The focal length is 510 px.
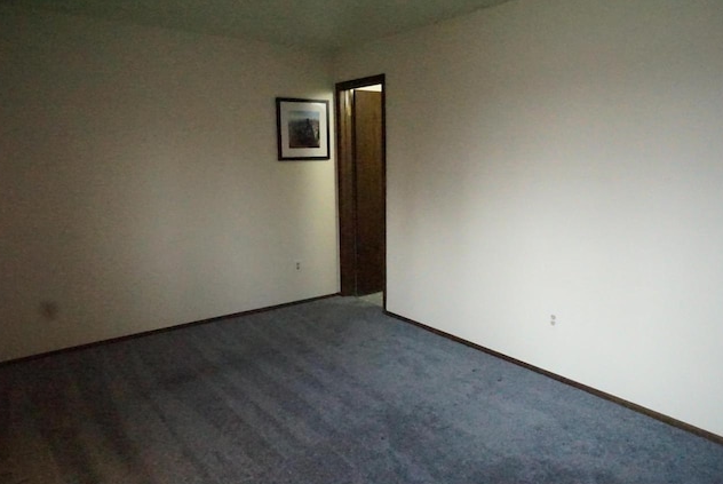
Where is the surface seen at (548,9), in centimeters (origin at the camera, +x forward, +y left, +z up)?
(305, -112, 139)

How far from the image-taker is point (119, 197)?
3862 millimetres

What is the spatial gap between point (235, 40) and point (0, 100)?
5.78ft

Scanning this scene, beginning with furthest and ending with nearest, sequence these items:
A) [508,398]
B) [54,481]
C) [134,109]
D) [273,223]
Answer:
[273,223]
[134,109]
[508,398]
[54,481]

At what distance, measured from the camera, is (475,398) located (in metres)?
3.04

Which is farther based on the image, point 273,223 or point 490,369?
point 273,223

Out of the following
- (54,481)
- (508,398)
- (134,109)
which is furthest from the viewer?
(134,109)

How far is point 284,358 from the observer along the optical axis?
143 inches

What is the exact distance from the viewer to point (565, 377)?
3.23 metres

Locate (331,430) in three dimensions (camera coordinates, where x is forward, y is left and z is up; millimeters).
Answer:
(2694, 161, -1000)

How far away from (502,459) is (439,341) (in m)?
1.57

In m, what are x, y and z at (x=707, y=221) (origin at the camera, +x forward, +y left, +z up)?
(2.49, -1.69, 0.10)

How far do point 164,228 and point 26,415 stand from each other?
1.67 m

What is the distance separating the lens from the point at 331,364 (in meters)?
3.54

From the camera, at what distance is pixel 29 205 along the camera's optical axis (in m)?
3.52

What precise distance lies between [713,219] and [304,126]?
3.33 metres

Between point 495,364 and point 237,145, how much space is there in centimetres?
275

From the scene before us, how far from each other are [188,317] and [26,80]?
6.92 ft

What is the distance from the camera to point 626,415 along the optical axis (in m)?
2.82

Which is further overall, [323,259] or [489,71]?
[323,259]

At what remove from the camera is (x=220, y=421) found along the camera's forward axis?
2790 millimetres

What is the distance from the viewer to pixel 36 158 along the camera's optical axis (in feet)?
11.5

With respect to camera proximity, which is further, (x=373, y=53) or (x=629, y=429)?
(x=373, y=53)
